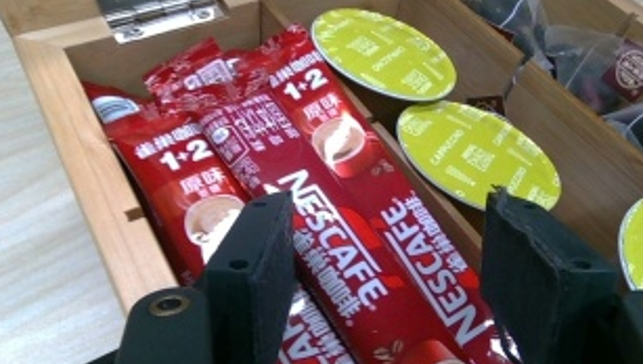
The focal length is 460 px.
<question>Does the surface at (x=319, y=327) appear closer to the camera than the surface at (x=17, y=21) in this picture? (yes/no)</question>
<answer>Yes</answer>
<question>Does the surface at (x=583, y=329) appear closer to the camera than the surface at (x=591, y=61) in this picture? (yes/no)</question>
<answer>Yes</answer>
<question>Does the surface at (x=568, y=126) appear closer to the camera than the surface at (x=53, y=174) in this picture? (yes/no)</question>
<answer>Yes</answer>
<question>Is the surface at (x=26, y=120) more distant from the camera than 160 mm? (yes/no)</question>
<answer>Yes</answer>
